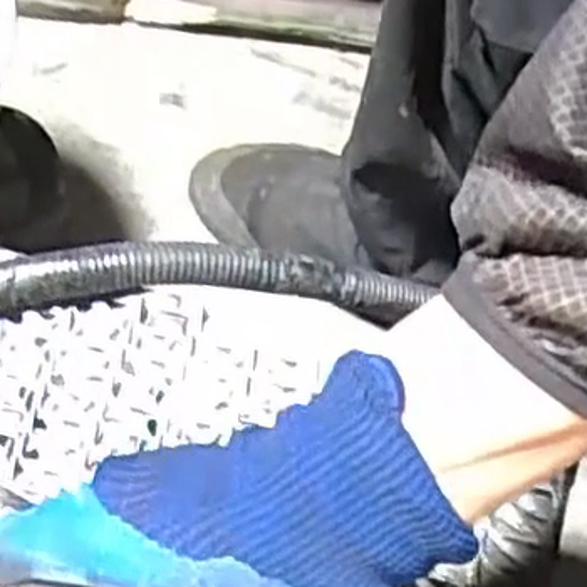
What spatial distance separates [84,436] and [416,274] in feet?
0.655

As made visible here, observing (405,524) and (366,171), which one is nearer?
(405,524)

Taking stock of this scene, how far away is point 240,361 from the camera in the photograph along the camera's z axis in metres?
0.494

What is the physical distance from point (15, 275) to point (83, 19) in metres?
0.372

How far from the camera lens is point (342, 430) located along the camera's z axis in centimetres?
28.8

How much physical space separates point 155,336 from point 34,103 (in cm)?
32.7

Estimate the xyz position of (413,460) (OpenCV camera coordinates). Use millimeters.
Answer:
(30, 42, 280)

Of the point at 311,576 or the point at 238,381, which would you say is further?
the point at 238,381

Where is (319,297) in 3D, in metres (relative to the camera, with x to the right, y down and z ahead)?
(0.012, 0.002, 0.535)

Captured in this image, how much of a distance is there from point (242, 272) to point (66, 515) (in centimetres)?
21.7

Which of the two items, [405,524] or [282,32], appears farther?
[282,32]

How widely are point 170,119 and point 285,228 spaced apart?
144mm

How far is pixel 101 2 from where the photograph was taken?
78.8 cm

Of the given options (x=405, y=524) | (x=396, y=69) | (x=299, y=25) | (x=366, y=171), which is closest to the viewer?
(x=405, y=524)

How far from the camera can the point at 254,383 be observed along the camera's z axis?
0.492m

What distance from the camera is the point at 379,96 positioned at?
470mm

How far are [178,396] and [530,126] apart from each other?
25.5cm

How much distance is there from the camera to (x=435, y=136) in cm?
49.3

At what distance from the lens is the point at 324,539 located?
0.952ft

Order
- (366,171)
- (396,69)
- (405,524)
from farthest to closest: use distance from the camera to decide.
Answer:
(366,171)
(396,69)
(405,524)

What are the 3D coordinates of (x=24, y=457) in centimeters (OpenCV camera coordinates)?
(-11.6, 7.1, 47.1)

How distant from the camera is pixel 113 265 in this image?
491 mm

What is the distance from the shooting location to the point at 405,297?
0.565 meters
